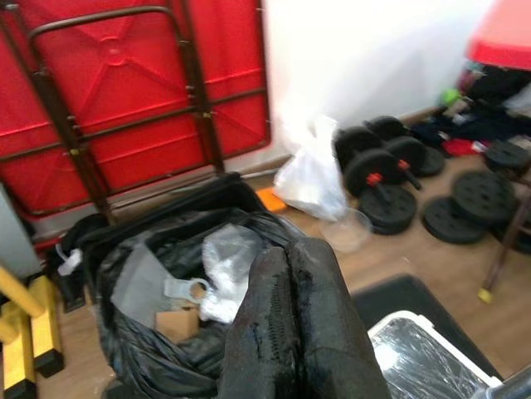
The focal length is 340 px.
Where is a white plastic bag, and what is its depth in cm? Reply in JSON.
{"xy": [309, 180], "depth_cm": 120.4}
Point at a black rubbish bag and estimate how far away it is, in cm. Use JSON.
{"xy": [155, 367], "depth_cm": 67.2}
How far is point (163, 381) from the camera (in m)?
0.669
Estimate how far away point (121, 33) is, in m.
0.864
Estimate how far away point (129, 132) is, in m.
1.021
